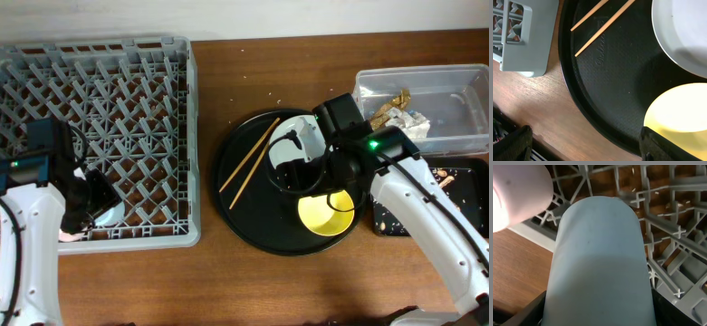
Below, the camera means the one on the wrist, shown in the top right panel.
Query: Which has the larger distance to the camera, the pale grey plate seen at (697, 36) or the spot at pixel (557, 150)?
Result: spot at pixel (557, 150)
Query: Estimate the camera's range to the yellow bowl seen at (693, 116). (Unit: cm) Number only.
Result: 22.0
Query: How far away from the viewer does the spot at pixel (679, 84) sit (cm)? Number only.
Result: 22.5
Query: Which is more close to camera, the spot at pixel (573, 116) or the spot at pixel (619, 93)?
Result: spot at pixel (619, 93)
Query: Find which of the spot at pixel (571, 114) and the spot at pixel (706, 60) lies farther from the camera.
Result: spot at pixel (571, 114)
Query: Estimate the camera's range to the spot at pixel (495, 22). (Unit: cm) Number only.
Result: 32.7
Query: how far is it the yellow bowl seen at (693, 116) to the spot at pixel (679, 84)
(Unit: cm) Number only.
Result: 4.9
